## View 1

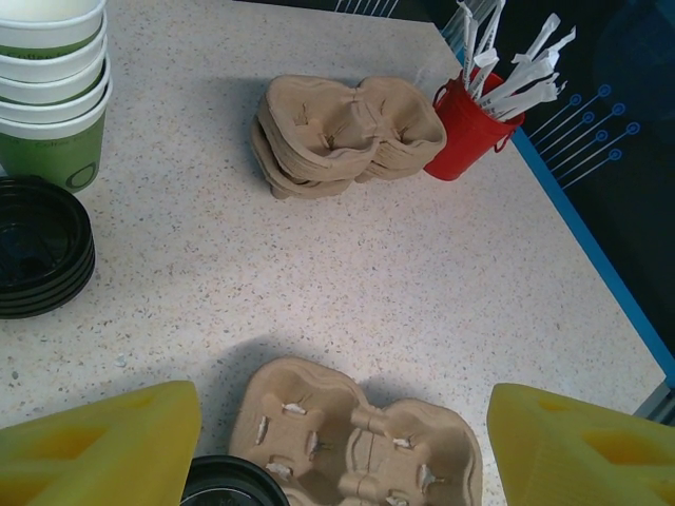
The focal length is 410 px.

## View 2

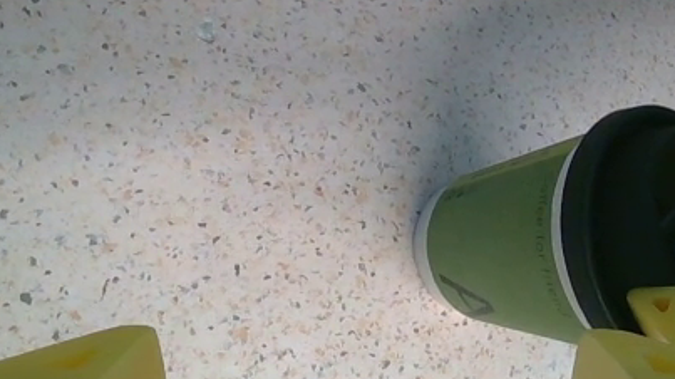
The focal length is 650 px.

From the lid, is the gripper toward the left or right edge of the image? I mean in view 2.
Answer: left
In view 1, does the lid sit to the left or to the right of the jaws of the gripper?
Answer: left
